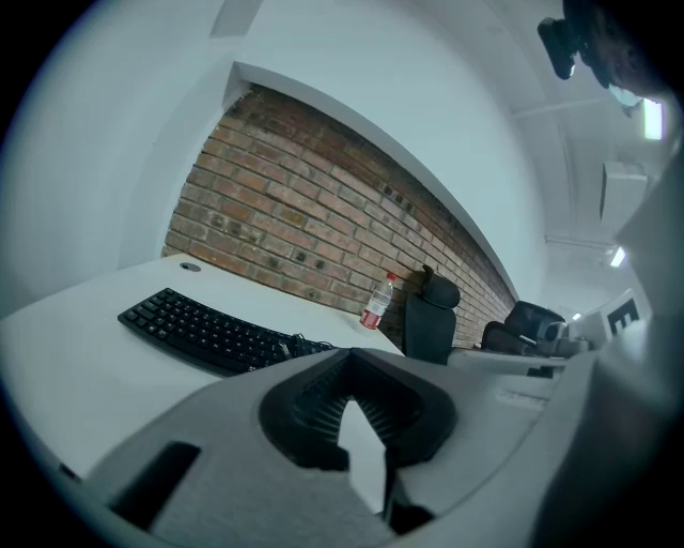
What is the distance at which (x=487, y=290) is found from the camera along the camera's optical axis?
50.67 inches

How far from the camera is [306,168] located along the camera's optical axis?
573 millimetres

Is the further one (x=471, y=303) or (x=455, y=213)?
(x=471, y=303)

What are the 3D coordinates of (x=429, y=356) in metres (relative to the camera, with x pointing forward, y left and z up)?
(0.699, -0.420, -0.419)

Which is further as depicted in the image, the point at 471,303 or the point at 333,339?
the point at 471,303

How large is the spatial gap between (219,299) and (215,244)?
11.11 inches

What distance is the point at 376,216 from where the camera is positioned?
720mm

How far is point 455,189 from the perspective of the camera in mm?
657

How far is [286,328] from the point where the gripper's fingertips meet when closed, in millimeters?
346

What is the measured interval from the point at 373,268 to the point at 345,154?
1.751 ft

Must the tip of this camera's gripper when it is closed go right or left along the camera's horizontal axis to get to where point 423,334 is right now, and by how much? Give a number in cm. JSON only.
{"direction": "right", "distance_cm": 35.7}

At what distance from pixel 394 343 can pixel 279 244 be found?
0.84m

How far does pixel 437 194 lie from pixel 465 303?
37.06 inches

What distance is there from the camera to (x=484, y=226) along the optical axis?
80.2 centimetres

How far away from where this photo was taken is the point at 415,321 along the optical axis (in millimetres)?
648

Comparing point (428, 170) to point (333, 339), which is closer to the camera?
point (333, 339)

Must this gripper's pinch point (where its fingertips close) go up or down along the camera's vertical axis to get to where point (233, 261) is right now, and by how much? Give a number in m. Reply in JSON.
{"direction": "up", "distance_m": 0.097}

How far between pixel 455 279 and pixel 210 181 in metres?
1.48

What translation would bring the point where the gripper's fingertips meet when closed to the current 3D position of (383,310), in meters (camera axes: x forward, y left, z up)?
(0.439, -0.126, -0.079)

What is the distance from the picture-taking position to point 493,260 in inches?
42.57

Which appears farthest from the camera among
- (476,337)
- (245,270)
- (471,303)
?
(476,337)

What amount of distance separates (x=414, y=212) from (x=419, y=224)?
73 mm

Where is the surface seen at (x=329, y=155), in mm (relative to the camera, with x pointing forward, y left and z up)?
(591, 64, 495)

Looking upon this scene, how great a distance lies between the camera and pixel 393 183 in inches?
28.15

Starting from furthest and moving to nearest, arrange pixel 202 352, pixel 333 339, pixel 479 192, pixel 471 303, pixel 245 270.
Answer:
pixel 471 303, pixel 479 192, pixel 245 270, pixel 333 339, pixel 202 352

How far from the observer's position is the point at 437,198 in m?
0.76

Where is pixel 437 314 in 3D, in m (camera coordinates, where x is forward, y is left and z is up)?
(0.758, -0.481, -0.213)
